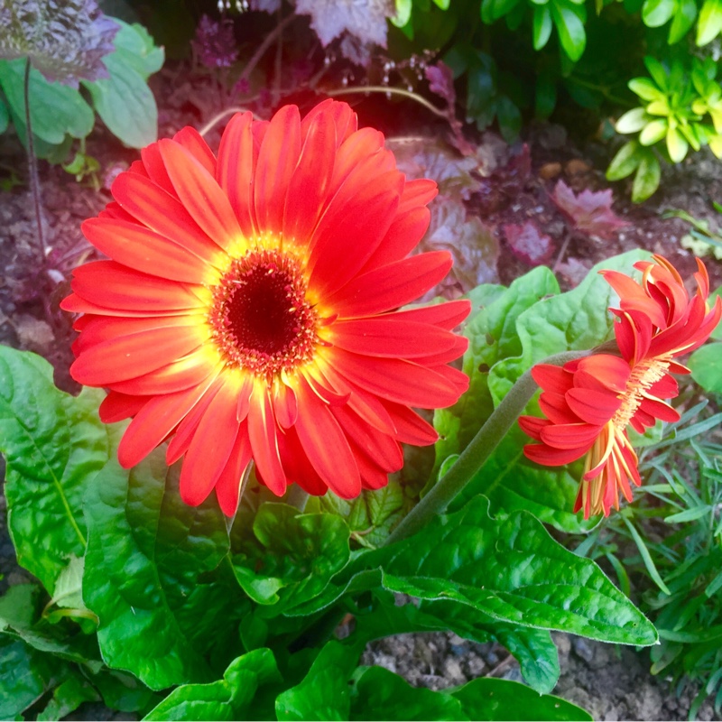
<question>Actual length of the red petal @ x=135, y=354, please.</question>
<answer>3.4 centimeters</answer>
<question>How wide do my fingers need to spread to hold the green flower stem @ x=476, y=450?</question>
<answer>0.6 centimeters</answer>
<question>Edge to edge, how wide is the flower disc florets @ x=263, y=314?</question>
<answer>2.8 centimeters</answer>
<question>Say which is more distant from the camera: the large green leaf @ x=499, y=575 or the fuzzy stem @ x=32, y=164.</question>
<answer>the fuzzy stem</answer>
